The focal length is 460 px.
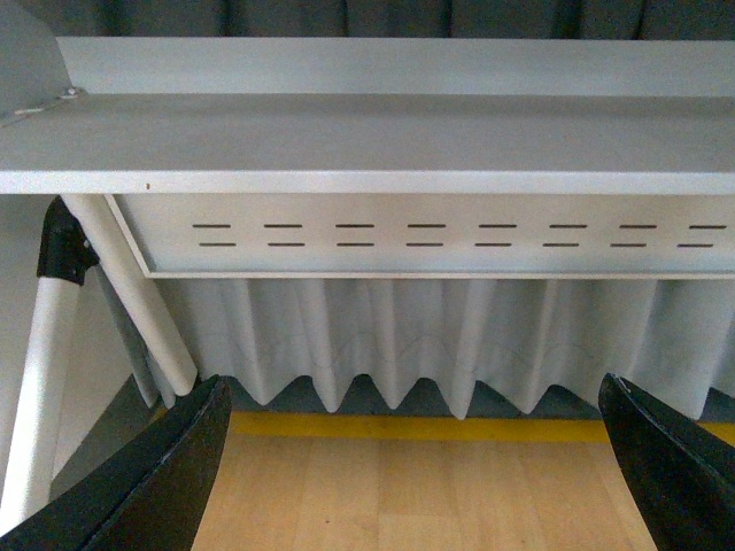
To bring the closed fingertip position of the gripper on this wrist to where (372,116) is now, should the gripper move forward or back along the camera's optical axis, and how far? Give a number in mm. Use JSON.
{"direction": "forward", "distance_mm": 378}

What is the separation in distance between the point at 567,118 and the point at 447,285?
299 mm

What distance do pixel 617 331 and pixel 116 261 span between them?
690mm

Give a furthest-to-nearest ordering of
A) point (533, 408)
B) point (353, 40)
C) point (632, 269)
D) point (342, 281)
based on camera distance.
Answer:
point (533, 408)
point (342, 281)
point (632, 269)
point (353, 40)

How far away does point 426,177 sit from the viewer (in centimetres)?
36.9

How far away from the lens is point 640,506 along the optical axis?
0.09 m

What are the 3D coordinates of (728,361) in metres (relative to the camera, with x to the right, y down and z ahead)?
(0.554, 0.121, 0.695)

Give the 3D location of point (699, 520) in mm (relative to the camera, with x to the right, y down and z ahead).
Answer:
(53, 38, 72)

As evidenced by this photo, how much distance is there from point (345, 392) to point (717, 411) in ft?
1.97

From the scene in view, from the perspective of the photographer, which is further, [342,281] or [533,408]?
[533,408]

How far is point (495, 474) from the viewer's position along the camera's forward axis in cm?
71.9

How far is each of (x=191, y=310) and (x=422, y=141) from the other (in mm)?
475

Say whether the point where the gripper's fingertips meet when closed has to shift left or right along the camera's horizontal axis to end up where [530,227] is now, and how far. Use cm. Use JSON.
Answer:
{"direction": "right", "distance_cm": 18.3}

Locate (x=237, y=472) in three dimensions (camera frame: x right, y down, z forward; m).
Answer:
(-0.207, 0.303, 0.727)

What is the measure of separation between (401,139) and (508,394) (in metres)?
0.56

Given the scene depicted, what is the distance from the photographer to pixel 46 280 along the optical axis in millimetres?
480

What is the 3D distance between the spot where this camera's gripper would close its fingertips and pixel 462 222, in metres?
0.46

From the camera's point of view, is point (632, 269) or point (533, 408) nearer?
point (632, 269)

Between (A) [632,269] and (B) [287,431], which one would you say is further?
(B) [287,431]

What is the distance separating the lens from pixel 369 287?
0.71 meters

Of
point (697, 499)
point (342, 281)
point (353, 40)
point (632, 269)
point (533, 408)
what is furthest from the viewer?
point (533, 408)

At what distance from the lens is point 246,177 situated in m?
0.37

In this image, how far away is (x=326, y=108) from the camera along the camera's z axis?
49.5 centimetres

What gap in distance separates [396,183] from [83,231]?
1.196 ft

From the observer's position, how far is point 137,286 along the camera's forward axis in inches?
22.32

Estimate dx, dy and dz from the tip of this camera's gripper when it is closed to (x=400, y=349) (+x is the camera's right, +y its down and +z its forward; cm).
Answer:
(4.6, 9.0, 66.0)

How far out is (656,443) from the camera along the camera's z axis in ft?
0.26
